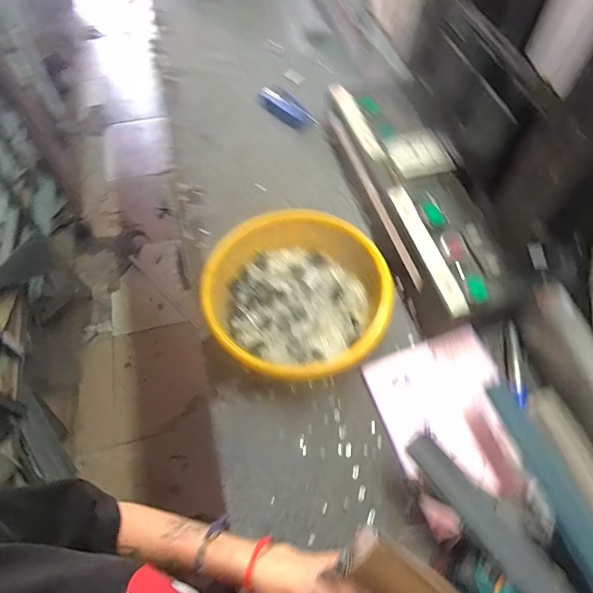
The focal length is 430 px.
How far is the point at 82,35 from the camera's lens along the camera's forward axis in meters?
2.200

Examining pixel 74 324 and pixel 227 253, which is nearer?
pixel 227 253

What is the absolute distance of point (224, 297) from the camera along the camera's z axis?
1.843 ft

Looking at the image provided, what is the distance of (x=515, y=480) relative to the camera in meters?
0.469

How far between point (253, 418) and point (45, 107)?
1416 millimetres

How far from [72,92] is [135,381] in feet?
4.737

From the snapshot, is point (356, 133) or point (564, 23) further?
point (356, 133)

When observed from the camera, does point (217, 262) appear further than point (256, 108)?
No

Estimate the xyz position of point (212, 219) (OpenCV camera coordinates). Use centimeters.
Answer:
(-13.6, -12.3, 68.7)

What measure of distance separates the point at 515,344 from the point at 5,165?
1.258 m

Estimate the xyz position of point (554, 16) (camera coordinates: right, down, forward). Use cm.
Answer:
(25.6, -27.8, 42.4)

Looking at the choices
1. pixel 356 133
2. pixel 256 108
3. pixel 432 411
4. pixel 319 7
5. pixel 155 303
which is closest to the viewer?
pixel 432 411

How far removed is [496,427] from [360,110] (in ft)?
1.694

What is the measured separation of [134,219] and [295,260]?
135.5cm

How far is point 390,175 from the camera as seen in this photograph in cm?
63.5

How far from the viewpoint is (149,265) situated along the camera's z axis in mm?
1687

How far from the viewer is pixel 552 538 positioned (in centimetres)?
43.0

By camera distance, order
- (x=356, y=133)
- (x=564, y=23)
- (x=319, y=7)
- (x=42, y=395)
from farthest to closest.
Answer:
(x=42, y=395) > (x=319, y=7) > (x=356, y=133) > (x=564, y=23)

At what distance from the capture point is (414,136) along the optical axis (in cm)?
61.5

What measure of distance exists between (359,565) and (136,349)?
138.3 centimetres

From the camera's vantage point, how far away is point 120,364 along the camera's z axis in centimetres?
147.6

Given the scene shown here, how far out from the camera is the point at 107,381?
1.457 metres

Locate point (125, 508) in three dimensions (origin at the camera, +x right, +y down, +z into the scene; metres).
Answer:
(-0.158, 0.196, 0.395)
